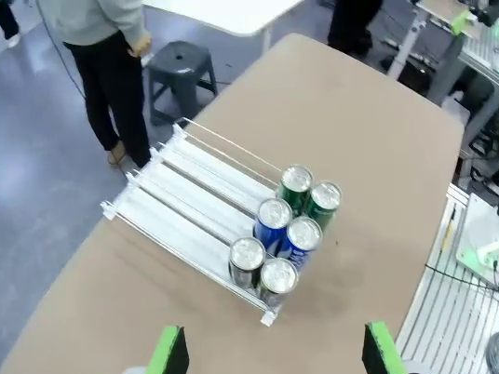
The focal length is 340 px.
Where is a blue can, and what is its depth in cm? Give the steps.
Pixel: (273, 218)
Edge pixels: (255, 218), (285, 231)
Apparent size = sqrt((285 - 255)^2 + (231 - 218)^2) = 33 px
Real size ≈ 4.8 cm
Distance = focal length * real size / apparent size = 340 * 4.8 / 33 = 49.5 cm
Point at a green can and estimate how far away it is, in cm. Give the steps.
Pixel: (323, 202)
Edge pixels: (309, 197), (336, 210)
Apparent size = sqrt((336 - 309)^2 + (210 - 197)^2) = 30 px
Real size ≈ 4.6 cm
Distance = focal length * real size / apparent size = 340 * 4.6 / 30 = 52.1 cm
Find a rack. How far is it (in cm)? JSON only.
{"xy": [193, 202], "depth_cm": 63.6}
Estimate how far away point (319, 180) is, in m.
0.70
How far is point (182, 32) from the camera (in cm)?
221.0
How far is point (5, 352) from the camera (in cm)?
115.3
